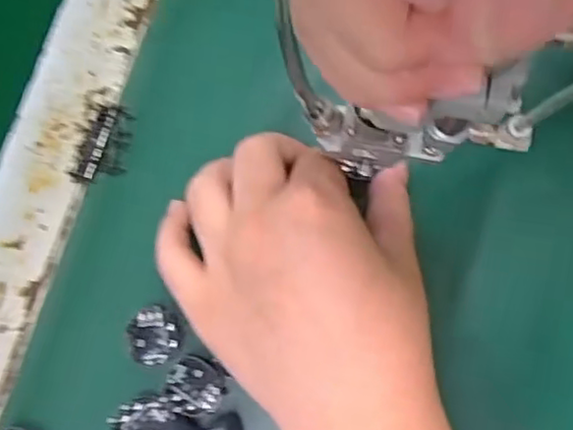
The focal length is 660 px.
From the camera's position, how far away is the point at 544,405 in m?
0.332

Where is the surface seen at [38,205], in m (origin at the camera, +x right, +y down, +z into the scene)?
(-0.128, -0.005, 0.341)

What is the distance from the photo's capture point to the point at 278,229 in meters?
0.250

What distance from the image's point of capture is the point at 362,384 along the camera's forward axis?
235mm

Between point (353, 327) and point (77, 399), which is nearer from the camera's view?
point (353, 327)

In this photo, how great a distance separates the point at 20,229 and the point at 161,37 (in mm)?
127

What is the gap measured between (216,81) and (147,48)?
40mm

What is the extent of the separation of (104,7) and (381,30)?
0.259m

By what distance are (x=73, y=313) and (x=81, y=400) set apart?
0.044 meters

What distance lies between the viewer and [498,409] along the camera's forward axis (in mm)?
334

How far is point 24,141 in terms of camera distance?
0.350m

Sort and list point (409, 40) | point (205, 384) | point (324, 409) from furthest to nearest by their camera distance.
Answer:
1. point (205, 384)
2. point (324, 409)
3. point (409, 40)

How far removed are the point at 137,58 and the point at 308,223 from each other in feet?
0.547

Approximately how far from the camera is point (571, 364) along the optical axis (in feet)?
1.107

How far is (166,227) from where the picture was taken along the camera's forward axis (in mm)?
304

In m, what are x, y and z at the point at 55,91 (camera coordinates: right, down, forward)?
(-0.123, -0.066, 0.354)

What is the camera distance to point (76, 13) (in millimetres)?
365

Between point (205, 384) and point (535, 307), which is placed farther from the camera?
point (535, 307)

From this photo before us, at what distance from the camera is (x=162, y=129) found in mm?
354

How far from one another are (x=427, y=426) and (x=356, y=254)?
67 mm

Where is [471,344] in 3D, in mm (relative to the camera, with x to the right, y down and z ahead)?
(99, 70, 350)

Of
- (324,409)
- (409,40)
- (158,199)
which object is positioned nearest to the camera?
(409,40)
